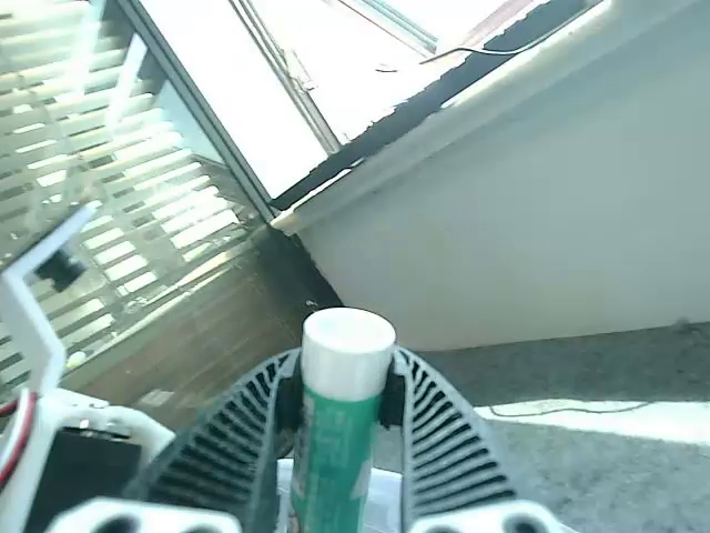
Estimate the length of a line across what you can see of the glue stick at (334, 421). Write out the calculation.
Physical size ≈ 1.7 cm
Opposite edges: (302, 418), (375, 426)
Size in the image = √((375 − 302)² + (426 − 418)²) = 73 px
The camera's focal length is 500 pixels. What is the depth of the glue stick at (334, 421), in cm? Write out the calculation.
Depth = focal length × physical size / size in the image = 500 × 1.7 / 73 = 11.6 cm
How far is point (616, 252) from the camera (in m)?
0.464
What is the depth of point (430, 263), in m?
0.624
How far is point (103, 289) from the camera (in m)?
0.654
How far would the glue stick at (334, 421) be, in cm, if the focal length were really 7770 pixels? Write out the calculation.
Depth = focal length × physical size / size in the image = 7770 × 1.7 / 73 = 180.9 cm
